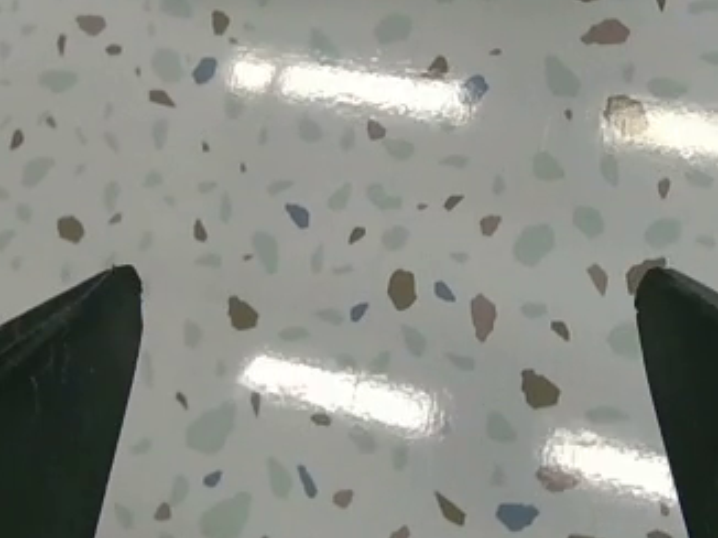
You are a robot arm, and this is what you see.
closer: the surface at (x=128, y=303) or the surface at (x=578, y=475) ... the surface at (x=128, y=303)
closer: the surface at (x=708, y=397) or the surface at (x=498, y=532) ... the surface at (x=708, y=397)
distance between the surface at (x=128, y=303) and the surface at (x=263, y=514) ... 0.314 m
